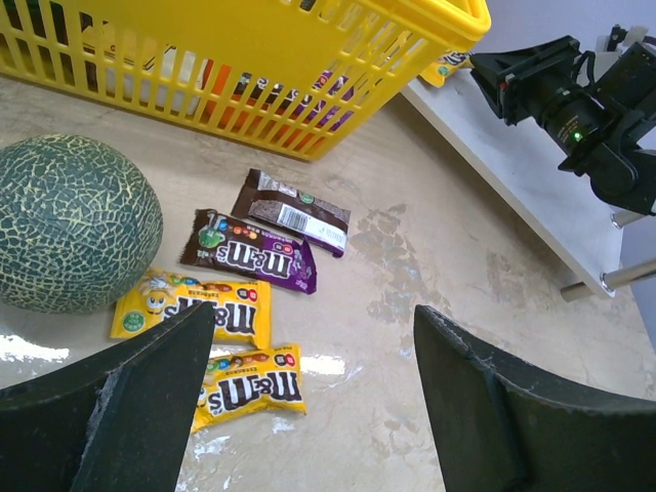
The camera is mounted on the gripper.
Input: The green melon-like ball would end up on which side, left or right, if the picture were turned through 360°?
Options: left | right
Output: left
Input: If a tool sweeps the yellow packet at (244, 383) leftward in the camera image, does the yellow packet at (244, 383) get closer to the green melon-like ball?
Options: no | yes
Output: yes
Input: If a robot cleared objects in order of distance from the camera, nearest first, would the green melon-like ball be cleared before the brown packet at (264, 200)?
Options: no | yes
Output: yes
